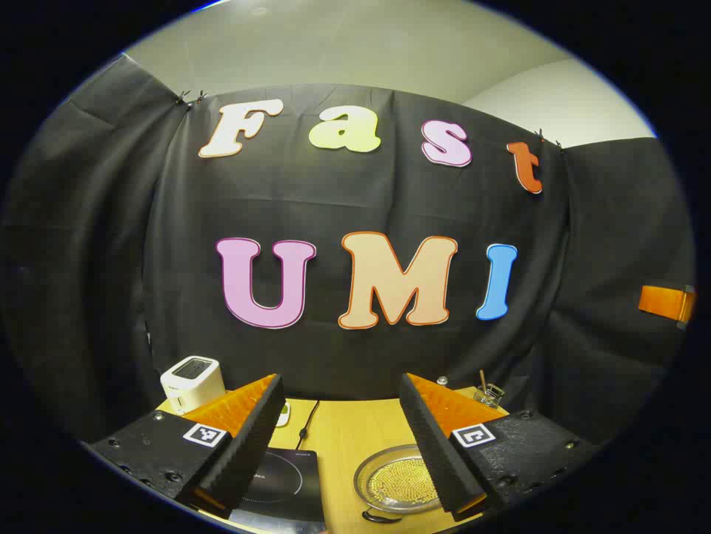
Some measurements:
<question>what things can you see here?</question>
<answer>colourful letters, black curtain, cooktop, pan, white appliance, table, gripper jaws</answer>
<question>Give the depth of the wooden table seen at (343, 437) relative to the camera. I need it in inches. No need to be exact. Answer in a sentence.</question>
<answer>The wooden table seen at (343, 437) is at a depth of 20 inches.</answer>
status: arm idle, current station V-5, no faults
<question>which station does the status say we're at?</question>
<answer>the status says the current station is V-5.</answer>
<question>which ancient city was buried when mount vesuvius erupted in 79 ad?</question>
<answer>pompeii was buried by that eruption, along with nearby herculaneum.</answer>
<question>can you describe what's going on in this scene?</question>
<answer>two gripper jaws with orange inner parts reach over a wooden table with a black cooktop, a round pan and a white appliance. behind it hangs a black curtain with big colourful letters on it.</answer>
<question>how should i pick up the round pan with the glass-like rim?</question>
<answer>grip it by its dark handle and keep it level as you lift.</answer>
